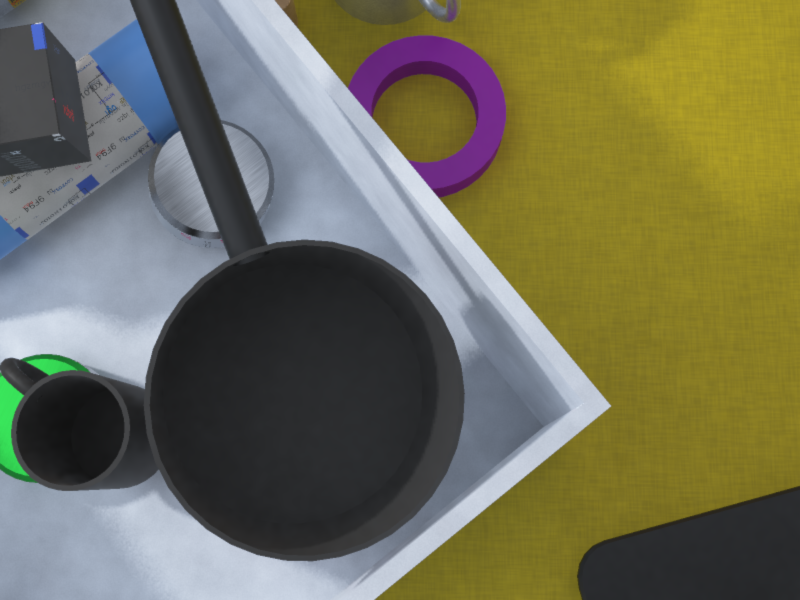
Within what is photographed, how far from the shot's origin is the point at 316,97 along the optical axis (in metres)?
0.646

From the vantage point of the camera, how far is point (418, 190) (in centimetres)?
59.6

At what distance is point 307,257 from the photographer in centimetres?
62.5

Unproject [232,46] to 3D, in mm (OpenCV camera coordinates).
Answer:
(-123, -187, 791)

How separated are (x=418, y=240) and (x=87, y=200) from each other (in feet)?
0.841

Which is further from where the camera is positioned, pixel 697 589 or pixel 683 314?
pixel 683 314

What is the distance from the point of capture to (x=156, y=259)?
760 millimetres

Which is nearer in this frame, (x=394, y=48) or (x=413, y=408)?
(x=413, y=408)

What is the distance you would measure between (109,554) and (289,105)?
0.331 metres

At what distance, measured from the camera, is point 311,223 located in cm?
76.5

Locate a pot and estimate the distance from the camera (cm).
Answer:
[291,366], 65.8 cm

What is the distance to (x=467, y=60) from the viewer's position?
30.15 inches

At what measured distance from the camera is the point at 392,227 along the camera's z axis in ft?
2.373

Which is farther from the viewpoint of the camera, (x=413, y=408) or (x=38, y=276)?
(x=38, y=276)

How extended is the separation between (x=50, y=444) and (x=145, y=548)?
110 millimetres

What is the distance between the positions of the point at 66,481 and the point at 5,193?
7.76 inches

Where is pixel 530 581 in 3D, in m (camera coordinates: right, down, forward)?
(0.088, 0.189, 0.720)

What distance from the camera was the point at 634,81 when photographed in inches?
31.02
